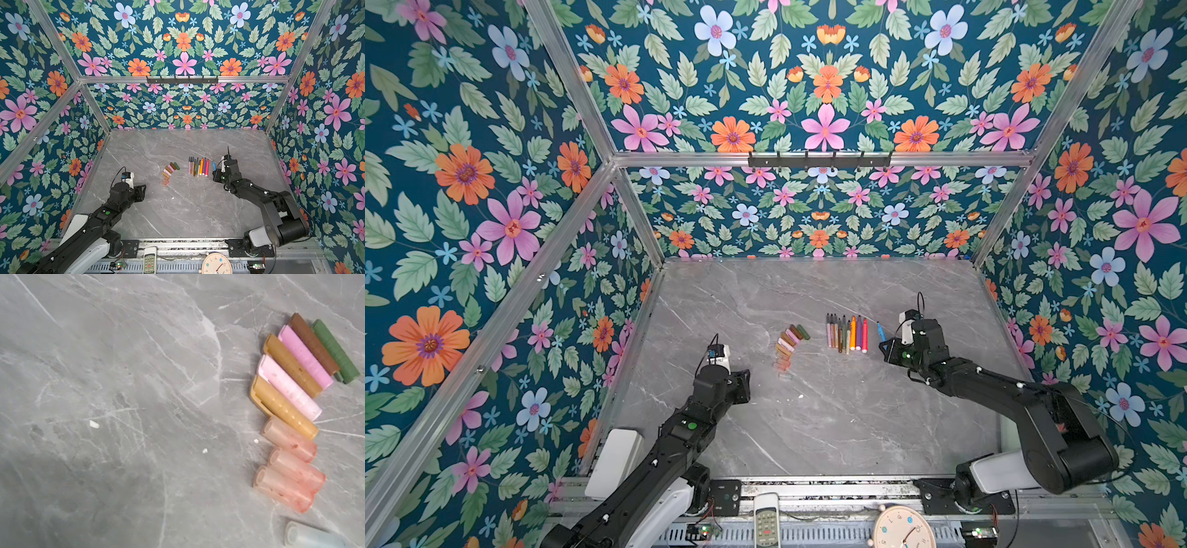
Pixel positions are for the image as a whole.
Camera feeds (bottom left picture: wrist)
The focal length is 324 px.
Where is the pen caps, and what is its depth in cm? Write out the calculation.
Location: (291, 386)
Endpoints: (259, 361), (316, 418)
Size in the image = √((316 − 259)² + (418 − 361)²) = 81 px
True size ≈ 5.7 cm
Distance = focal length × true size / size in the image = 324 × 5.7 / 81 = 22.8 cm
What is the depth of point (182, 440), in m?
0.21
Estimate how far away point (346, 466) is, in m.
0.24
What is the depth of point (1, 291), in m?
0.20
